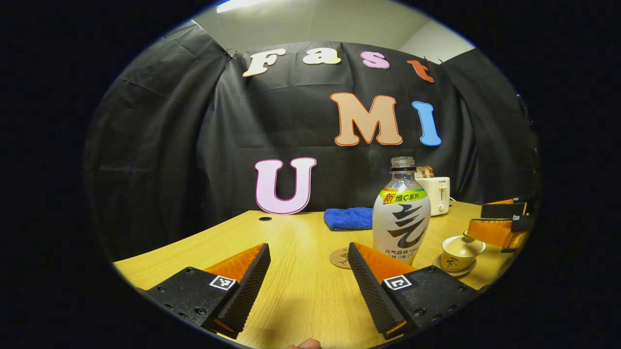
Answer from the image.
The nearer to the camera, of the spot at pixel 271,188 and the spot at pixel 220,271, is the spot at pixel 220,271.
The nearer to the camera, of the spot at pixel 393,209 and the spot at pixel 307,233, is the spot at pixel 393,209.
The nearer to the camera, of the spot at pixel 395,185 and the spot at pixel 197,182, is the spot at pixel 395,185.
